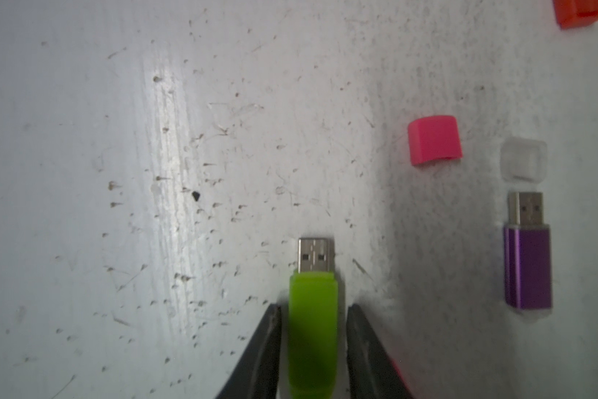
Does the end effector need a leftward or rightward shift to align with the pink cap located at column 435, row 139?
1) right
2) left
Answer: 1
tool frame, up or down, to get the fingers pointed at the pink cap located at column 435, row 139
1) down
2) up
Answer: 2
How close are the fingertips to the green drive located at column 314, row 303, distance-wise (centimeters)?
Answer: 1.0 centimeters.
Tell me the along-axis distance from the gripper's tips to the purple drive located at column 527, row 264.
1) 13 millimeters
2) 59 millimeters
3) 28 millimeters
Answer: 1
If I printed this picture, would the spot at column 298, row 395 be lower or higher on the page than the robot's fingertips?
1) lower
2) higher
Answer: 1
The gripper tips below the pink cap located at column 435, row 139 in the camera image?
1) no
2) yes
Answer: 2
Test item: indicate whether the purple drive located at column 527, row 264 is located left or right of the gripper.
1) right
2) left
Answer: 1
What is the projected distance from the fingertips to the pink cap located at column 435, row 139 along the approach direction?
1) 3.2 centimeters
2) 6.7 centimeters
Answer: 1
